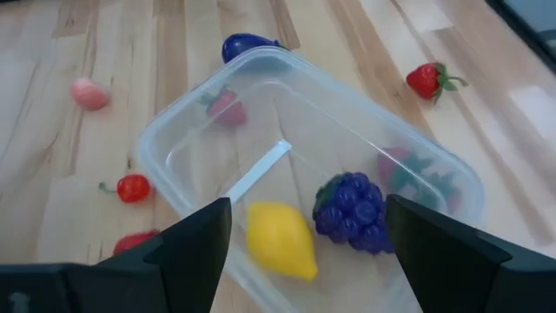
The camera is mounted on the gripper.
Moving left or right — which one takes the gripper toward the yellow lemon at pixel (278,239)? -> left
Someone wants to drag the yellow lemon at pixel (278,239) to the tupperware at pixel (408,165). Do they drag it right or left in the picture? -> right
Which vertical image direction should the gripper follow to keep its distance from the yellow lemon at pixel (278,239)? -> up
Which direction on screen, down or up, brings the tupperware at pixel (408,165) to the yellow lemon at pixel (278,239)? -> down
